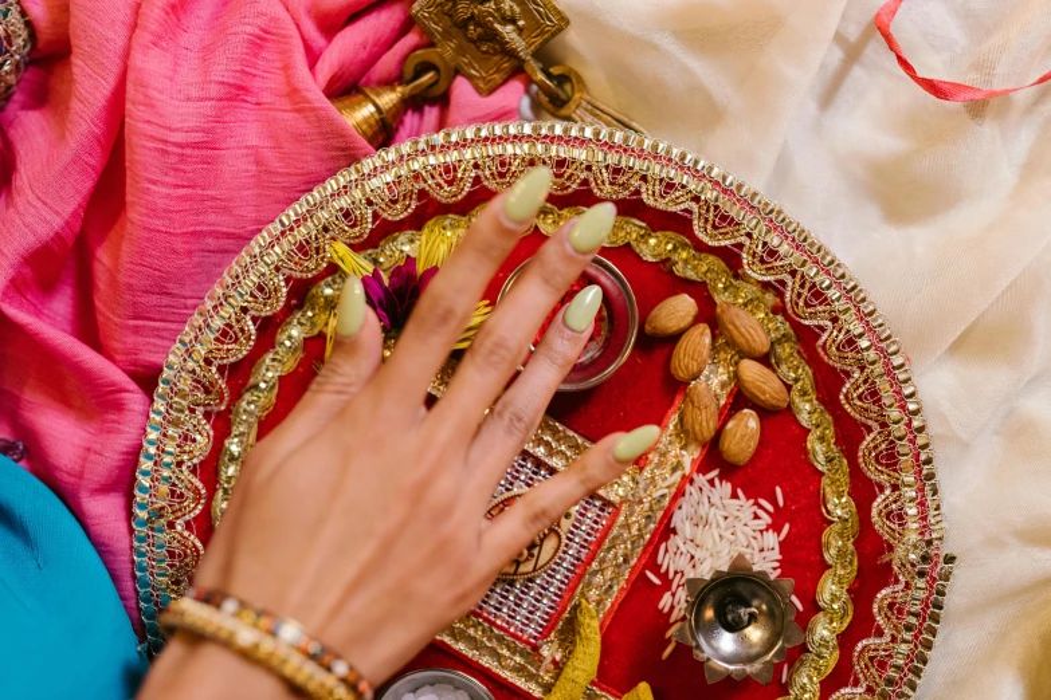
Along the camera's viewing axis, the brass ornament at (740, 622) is 416 millimetres out.
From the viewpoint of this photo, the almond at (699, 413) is 431 millimetres away.
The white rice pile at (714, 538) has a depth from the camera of 436 millimetres.
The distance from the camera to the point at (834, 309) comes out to 432 millimetres.
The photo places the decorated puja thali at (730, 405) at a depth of 439 millimetres.
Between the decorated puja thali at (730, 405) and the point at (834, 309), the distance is 50 millimetres.
